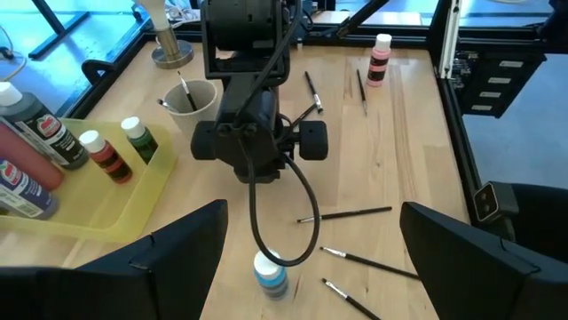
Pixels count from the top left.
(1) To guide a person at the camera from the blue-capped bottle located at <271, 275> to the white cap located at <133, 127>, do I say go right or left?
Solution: left
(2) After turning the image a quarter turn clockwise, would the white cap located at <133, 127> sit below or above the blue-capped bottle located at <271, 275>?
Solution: above
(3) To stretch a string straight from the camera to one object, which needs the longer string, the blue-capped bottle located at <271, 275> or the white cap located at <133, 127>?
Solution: the white cap
